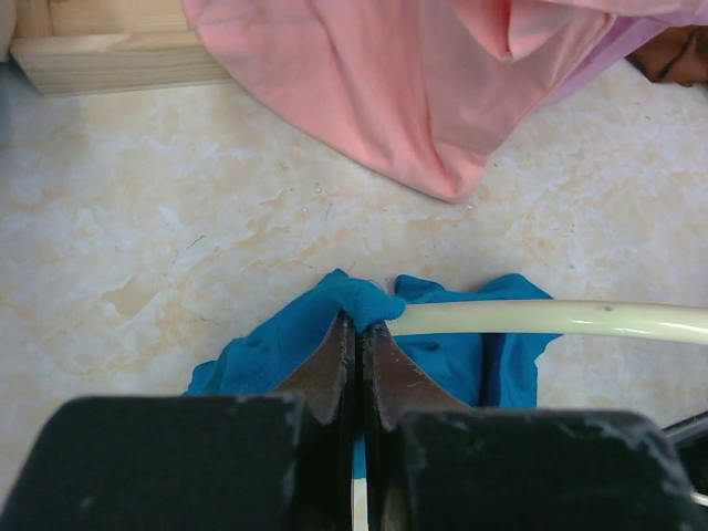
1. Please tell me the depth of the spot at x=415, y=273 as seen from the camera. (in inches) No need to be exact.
Roughly 16 in.
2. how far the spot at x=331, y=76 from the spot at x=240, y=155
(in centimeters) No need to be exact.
That's roughly 11 cm.
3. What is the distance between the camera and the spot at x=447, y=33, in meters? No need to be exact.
Maybe 0.33 m.
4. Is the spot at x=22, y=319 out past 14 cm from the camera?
Yes
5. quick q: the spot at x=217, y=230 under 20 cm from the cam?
No
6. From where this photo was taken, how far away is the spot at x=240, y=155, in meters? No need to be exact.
Roughly 0.41 m.
